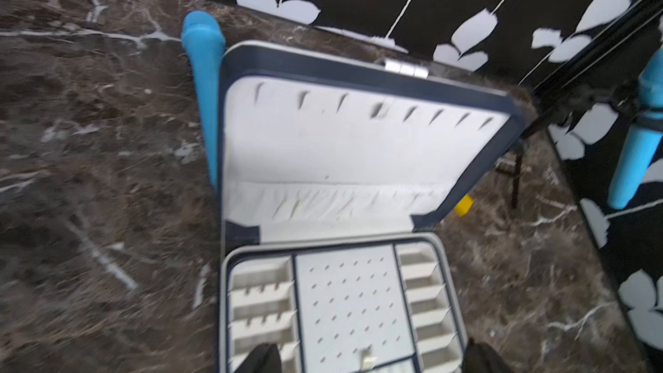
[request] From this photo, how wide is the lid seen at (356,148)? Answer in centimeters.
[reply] 24.2 centimeters
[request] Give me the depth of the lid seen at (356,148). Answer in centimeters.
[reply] 24.6 centimeters
